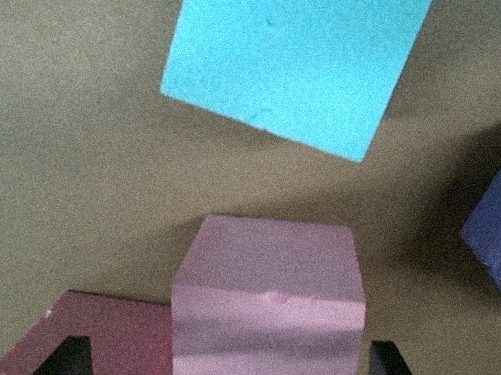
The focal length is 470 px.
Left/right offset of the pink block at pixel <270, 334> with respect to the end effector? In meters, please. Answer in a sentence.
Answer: It comes to 0.013 m to the right.
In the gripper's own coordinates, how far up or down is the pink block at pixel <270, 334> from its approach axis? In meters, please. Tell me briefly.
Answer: 0.016 m up.
